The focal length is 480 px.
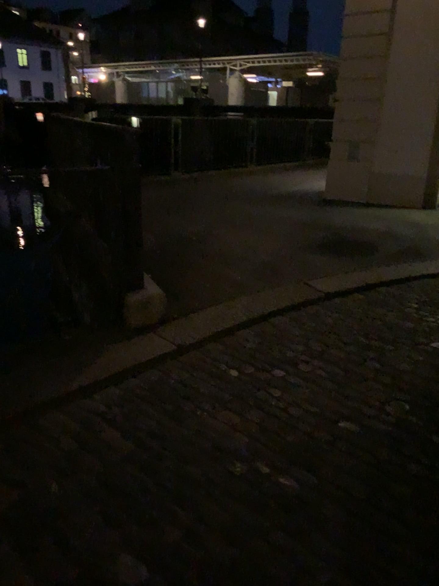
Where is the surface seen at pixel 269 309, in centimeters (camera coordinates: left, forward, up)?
(-37, 351, -16)

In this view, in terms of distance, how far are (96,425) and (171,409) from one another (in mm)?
360

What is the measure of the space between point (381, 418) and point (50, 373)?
169 centimetres

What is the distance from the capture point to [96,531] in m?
1.63

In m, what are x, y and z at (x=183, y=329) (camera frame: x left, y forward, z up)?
(0.23, 3.13, -0.28)

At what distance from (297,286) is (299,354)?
113cm

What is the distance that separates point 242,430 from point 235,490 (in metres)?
0.38

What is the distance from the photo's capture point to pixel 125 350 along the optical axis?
2.83 metres

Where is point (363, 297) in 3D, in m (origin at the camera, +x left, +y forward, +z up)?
(-1.11, 3.71, -0.08)

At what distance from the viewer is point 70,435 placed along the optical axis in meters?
2.14

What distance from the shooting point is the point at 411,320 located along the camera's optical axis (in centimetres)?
328

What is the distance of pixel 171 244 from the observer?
4.75 meters

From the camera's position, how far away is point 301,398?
7.96 feet

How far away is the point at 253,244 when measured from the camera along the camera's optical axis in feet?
16.0

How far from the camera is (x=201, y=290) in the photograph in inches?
147

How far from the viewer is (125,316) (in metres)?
3.07

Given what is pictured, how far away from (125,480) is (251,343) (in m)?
1.35
